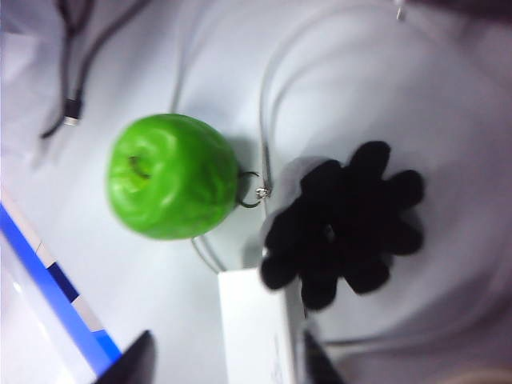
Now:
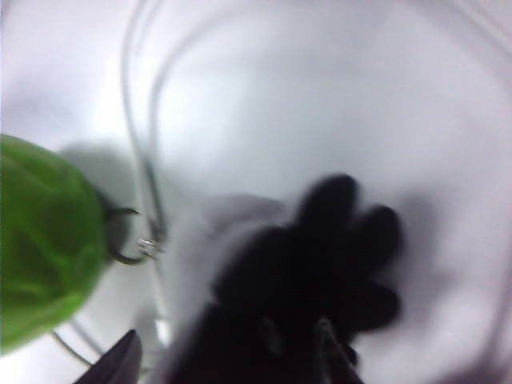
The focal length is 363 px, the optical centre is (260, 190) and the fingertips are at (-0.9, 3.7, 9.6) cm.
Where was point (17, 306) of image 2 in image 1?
[194, 200]
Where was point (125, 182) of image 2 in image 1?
[251, 157]
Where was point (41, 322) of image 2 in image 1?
[203, 216]
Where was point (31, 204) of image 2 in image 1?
[210, 151]
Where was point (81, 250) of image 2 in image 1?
[227, 184]
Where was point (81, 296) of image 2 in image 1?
[221, 212]
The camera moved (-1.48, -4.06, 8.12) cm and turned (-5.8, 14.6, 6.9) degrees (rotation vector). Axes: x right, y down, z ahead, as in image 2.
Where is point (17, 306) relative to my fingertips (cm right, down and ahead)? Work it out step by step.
Same point in image 1: (194, 200)
Lens distortion: small
With the camera's turn undone = (194, 200) rotated by (5.8, -14.6, -6.9) degrees = (91, 177)
Shift in y = 177 - 306 = -129 px
Pixels from centre = 177 - 190 = -13 px
Depth = (focal length * move down - pixels from centre * move ahead) / shift = (363 * (-4.06) - (-13) * 8.12) / (-129) = (-1473.78 - (-105.56)) / (-129) = -1368.22 / (-129) = 10.6 cm
Right of the camera = (x - centre x) * depth / focal length = (17 - 260) * 10.6 / 363 = -7.1 cm
Down from the camera = (y - centre y) * depth / focal length = (306 - 190) * 10.6 / 363 = 3.4 cm
Offset = (right, down, depth) - fingertips = (-7.1, 3.4, 10.6) - (-0.9, 3.7, 9.6) = (-6.2, -0.3, 1.0) cm
Is that point where the fingertips would close? no
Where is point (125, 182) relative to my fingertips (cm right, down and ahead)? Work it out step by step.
Same point in image 1: (251, 157)
Lens distortion: small
With the camera's turn undone = (251, 157) rotated by (5.8, -14.6, -6.9) degrees = (149, 124)
Shift in y = 124 - 182 = -58 px
Pixels from centre = 124 - 190 = -66 px
Depth = (focal length * move down - pixels from centre * move ahead) / shift = (363 * (-4.06) - (-66) * 8.12) / (-58) = (-1473.78 - (-535.92)) / (-58) = -937.86 / (-58) = 16.2 cm
Right of the camera = (x - centre x) * depth / focal length = (125 - 260) * 16.2 / 363 = -6.0 cm
Down from the camera = (y - centre y) * depth / focal length = (182 - 190) * 16.2 / 363 = -0.4 cm
Offset = (right, down, depth) - fingertips = (-6.0, -0.4, 16.2) - (-0.9, 3.7, 9.6) = (-5.1, -4.1, 6.6) cm
Is that point where the fingertips would close? no
